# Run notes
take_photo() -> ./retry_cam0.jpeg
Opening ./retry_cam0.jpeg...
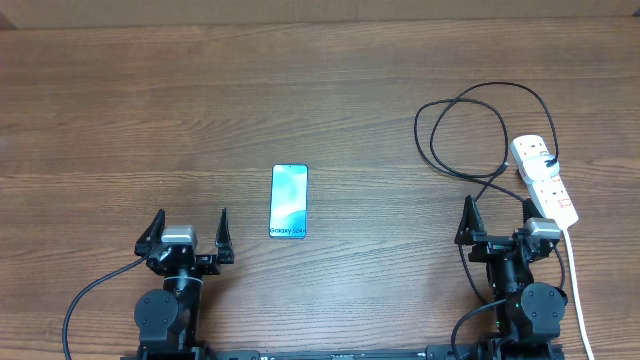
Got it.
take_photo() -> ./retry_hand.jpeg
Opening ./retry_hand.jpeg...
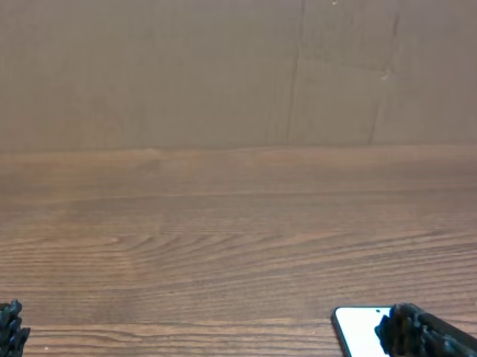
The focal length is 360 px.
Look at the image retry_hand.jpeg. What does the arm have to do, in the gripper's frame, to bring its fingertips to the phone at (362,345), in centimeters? right 13.2 centimeters, down 15.1 centimeters, forward 12.5 centimeters
